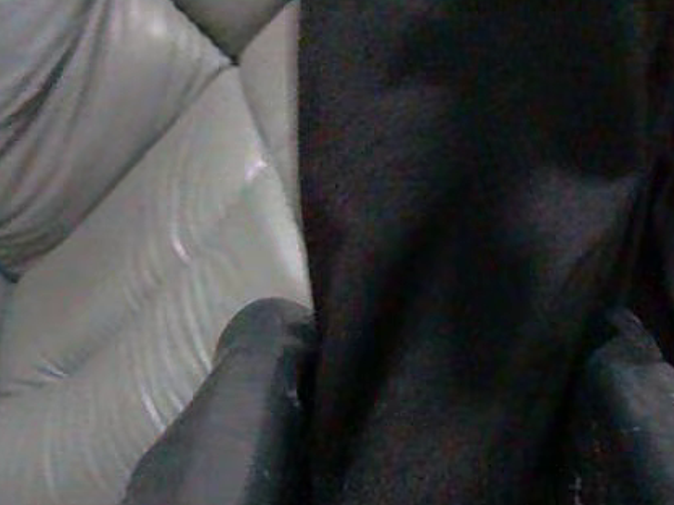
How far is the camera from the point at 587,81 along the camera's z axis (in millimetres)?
69

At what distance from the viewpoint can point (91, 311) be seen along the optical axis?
2.836 feet

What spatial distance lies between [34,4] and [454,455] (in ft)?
3.358

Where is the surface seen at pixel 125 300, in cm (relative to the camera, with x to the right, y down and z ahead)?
(-26.4, 6.1, 83.5)

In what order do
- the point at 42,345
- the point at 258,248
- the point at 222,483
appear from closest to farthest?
the point at 222,483 → the point at 258,248 → the point at 42,345

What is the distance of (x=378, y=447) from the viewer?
0.069 m

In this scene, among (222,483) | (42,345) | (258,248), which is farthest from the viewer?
(42,345)

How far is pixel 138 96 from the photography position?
992 millimetres

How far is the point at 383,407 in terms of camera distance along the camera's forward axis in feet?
0.226

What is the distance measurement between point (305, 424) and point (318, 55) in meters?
0.040

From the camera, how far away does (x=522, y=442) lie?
0.230 feet

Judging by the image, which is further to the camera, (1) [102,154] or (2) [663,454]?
(1) [102,154]

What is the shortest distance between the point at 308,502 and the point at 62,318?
910 mm

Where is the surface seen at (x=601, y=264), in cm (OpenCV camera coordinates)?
(2.9, 0.1, 7.0)

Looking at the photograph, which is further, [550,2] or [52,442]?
[52,442]

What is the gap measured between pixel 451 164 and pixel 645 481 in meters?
0.036

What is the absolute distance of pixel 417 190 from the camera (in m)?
0.067

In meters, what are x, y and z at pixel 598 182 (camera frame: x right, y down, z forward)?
(0.028, -0.008, 0.069)

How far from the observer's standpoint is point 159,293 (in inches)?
30.70

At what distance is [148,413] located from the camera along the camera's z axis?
27.26 inches

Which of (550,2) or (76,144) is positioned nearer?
(550,2)

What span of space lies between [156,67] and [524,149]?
997 mm
